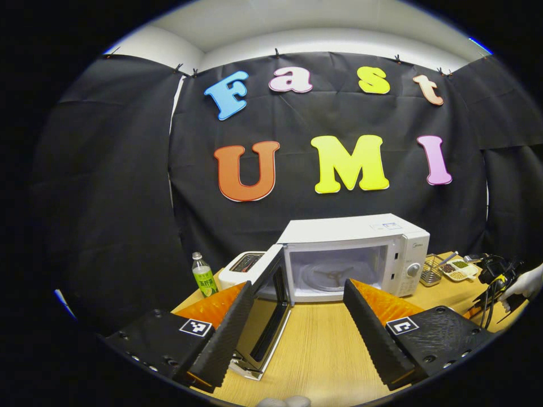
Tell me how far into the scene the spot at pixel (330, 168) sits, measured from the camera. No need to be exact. 718 mm
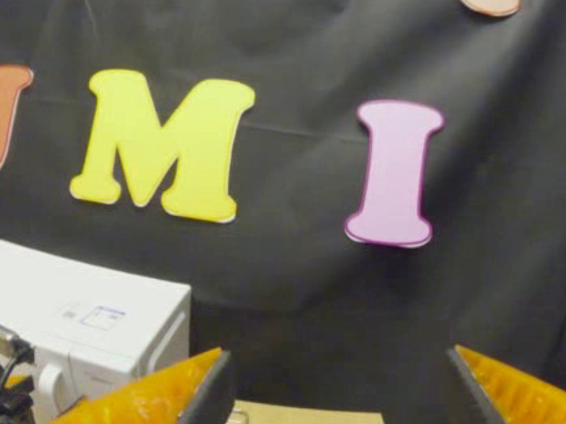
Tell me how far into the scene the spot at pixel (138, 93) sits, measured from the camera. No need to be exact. 786 mm
